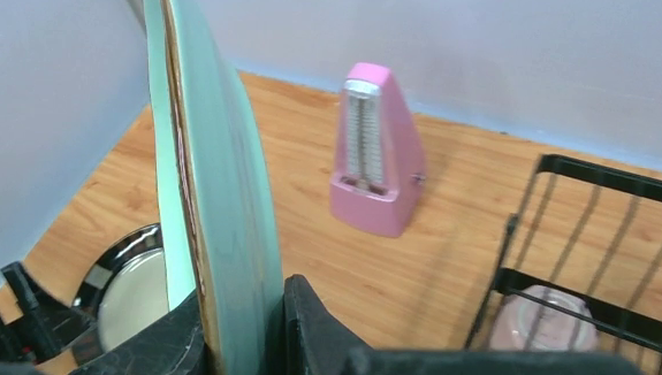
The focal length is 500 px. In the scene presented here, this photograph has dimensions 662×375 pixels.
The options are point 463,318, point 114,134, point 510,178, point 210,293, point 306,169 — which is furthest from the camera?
point 114,134

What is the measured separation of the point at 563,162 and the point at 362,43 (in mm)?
393

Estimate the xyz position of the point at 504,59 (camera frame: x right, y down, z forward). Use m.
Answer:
(0.193, -0.143, 0.588)

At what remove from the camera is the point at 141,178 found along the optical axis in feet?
2.324

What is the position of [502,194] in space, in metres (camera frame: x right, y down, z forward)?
(0.201, 0.010, 0.609)

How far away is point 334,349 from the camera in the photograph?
0.085m

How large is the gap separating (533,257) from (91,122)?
66.3 cm

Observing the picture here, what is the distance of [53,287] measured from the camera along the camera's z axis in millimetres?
622

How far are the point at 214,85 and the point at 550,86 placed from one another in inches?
21.87

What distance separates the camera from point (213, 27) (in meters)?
0.765

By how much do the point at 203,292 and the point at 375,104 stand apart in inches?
15.56

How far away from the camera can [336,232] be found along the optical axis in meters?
0.609

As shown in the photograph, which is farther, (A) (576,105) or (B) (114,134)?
(B) (114,134)

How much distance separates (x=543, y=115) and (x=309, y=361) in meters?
0.615

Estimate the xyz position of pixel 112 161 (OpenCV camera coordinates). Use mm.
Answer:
(-339, -41, 738)

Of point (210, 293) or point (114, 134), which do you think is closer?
point (210, 293)

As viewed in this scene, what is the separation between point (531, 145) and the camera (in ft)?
2.113

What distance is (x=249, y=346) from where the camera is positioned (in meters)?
0.105

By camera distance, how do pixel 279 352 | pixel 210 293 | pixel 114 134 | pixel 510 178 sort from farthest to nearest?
pixel 114 134, pixel 510 178, pixel 279 352, pixel 210 293

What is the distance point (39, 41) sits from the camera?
0.652 meters

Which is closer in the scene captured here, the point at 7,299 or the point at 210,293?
the point at 210,293

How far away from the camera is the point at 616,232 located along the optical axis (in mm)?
562

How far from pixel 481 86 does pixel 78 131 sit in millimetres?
591
